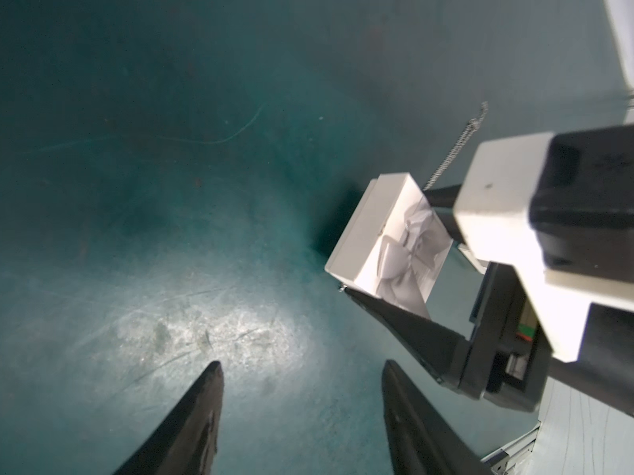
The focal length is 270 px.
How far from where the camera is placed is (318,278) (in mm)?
197

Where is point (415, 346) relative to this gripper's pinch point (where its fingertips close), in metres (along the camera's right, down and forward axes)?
(0.059, 0.008, 0.055)

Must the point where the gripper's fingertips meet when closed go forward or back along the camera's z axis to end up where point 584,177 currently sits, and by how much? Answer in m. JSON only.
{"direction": "back", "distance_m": 0.023}

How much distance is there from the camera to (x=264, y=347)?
7.17 inches

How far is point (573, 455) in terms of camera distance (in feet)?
2.072

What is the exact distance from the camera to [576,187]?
0.240 ft

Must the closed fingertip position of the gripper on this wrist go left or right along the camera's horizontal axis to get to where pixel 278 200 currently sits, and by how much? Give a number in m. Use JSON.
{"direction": "left", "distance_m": 0.020}

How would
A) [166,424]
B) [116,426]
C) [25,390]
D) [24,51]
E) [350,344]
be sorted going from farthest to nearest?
[350,344], [116,426], [25,390], [24,51], [166,424]

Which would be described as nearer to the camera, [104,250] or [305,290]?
[104,250]

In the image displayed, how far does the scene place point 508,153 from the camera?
0.291ft

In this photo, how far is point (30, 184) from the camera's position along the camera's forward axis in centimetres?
10.2

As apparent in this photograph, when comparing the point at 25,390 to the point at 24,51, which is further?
the point at 25,390

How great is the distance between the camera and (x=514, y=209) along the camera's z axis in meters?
0.079

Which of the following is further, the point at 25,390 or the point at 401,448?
the point at 25,390

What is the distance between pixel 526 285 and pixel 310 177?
12.3 centimetres

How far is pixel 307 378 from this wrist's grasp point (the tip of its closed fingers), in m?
0.126

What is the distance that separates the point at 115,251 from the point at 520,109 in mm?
420

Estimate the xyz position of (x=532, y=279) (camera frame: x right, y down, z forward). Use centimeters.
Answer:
(7.1, 1.3, 9.3)

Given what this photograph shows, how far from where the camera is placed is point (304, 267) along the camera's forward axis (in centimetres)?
18.8

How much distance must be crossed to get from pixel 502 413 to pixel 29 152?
655mm

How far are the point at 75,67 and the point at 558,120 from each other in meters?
0.535

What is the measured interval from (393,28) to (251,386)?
0.846 ft

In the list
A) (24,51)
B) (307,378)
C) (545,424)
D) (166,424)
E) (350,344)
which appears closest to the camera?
(166,424)

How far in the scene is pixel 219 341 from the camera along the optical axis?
16.2 centimetres

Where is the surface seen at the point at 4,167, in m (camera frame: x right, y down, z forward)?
(-0.123, -0.026, 0.097)

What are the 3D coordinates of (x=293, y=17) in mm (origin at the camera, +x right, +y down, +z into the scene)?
(-14, -119, 150)

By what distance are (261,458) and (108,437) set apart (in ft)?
0.351
